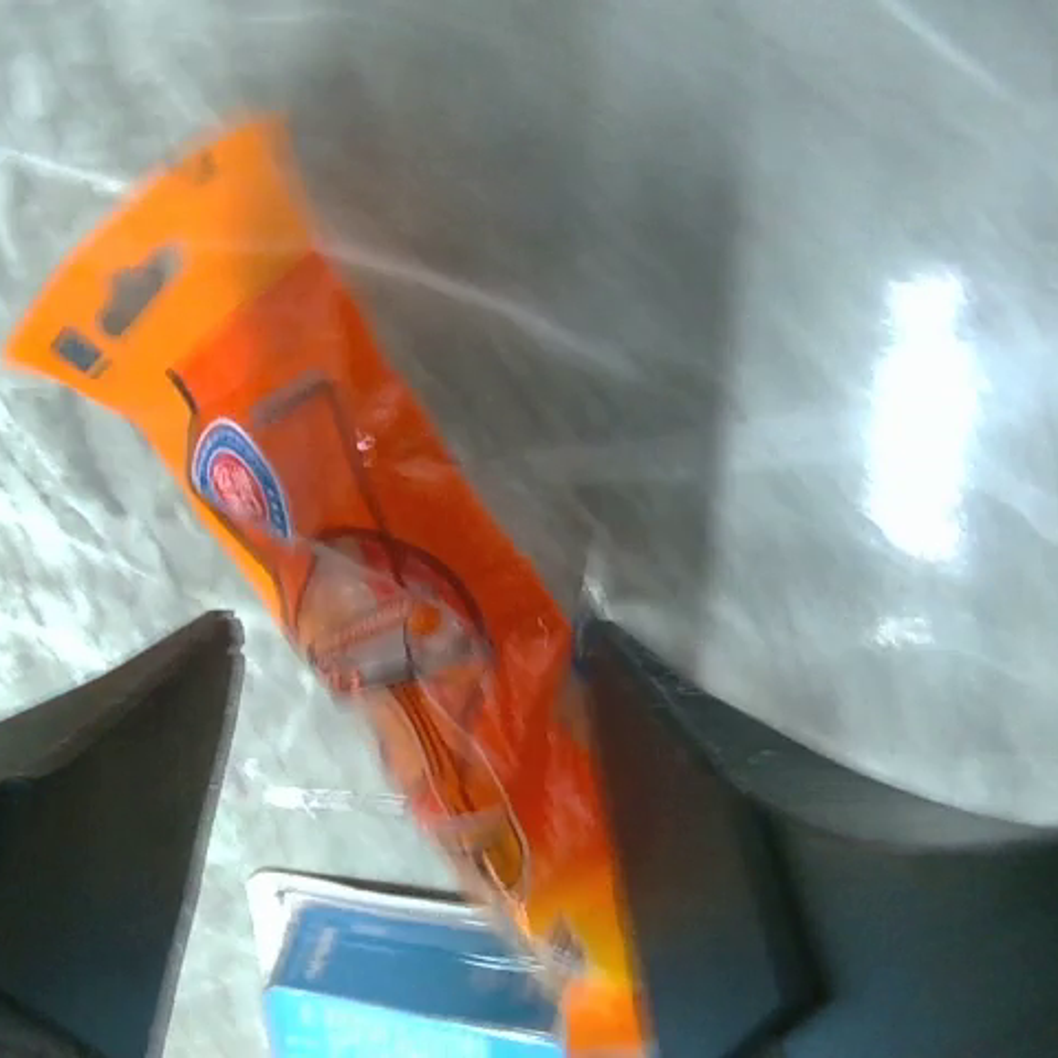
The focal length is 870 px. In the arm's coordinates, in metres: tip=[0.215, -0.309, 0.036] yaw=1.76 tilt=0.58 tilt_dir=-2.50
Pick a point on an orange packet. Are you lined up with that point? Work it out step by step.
Orange packet: pixel (382, 596)
Going straight down, the gripper lands at: (410, 637)
Offset right in the image ≈ -0.001 m
Offset up in the image ≈ 0.011 m
Image right, in the arm's axes = (cos(yaw), sin(yaw)) = (cos(1.76), sin(1.76)) = (-0.188, 0.982)
Image up, in the arm's axes = (-sin(yaw), cos(yaw)) = (-0.982, -0.188)
Move = offset right · image right + offset up · image up = -0.001 · (-0.188, 0.982) + 0.011 · (-0.982, -0.188) = (-0.011, -0.003) m
Target = tip + move = (0.215, -0.309) + (-0.011, -0.003) = (0.204, -0.312) m
Length of the move = √((-0.011)² + (-0.003)²) = 0.011 m
Lined up (within 0.02 m)? 0.011 < 0.02, so yes
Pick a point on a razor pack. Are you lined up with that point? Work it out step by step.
Razor pack: pixel (382, 519)
Going straight down, the gripper lands at: (410, 637)
Offset right in the image ≈ -0.002 m
Offset up in the image ≈ 0.024 m
Image right, in the arm's axes = (cos(yaw), sin(yaw)) = (cos(1.76), sin(1.76)) = (-0.188, 0.982)
Image up, in the arm's axes = (-sin(yaw), cos(yaw)) = (-0.982, -0.188)
Move = offset right · image right + offset up · image up = -0.002 · (-0.188, 0.982) + 0.024 · (-0.982, -0.188) = (-0.023, -0.006) m
Target = tip + move = (0.215, -0.309) + (-0.023, -0.006) = (0.192, -0.315) m
Length of the move = √((-0.023)² + (-0.006)²) = 0.024 m
Lined up (within 0.02 m)? 0.024 ≥ 0.02, so no
